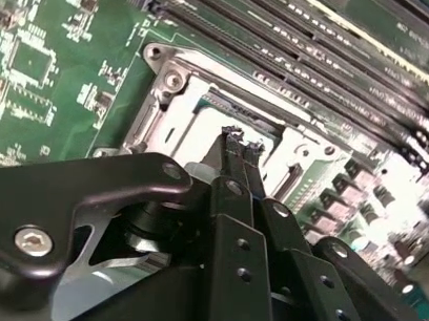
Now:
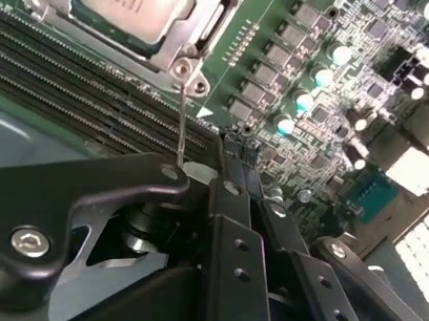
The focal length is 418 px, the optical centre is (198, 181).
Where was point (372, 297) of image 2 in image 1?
on the gripper
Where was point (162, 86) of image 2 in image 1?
hidden
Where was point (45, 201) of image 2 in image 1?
on the gripper
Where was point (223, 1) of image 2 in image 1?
[290, 169]
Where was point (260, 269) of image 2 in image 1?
on the gripper
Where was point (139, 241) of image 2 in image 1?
moved
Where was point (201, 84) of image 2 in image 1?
hidden
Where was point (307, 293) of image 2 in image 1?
on the gripper
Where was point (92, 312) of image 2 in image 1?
on the gripper
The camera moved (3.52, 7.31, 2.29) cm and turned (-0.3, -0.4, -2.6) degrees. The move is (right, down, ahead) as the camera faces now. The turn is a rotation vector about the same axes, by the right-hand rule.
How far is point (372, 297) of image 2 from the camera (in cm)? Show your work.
In image 1: it moves with the camera, so can't triangulate
Depth by eye ≈ 10.6 cm
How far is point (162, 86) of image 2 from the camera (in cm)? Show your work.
In image 1: hidden, so can't triangulate
Depth by eye ≈ 20.1 cm
